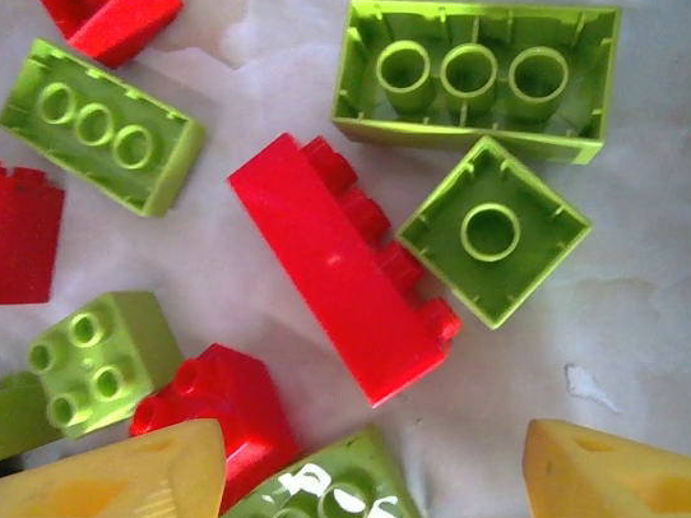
- The shiny lime brick @ (315, 512) is the destination. Which way should the small square lime brick @ (494, 231) be pushed: left or right?
[A] left [B] right
- A
- Assuming the small square lime brick @ (494, 231) stays put, should the shiny lime brick @ (315, 512) be carried down or up in the picture to reach it?
[A] down [B] up
- B
